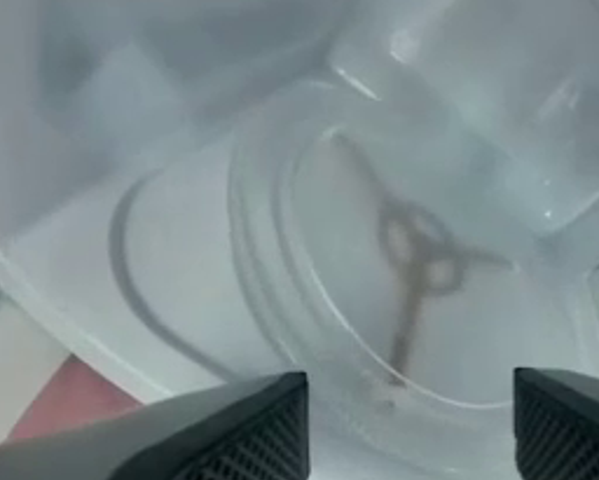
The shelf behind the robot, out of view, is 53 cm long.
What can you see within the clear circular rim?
a brownish shape with arms and loops
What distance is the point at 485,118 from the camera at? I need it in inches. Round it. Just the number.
10
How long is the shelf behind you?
The shelf behind you is 53 cm long.
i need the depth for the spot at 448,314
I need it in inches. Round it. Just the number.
7
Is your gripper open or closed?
Your gripper is open.
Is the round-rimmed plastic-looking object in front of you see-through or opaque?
see-through
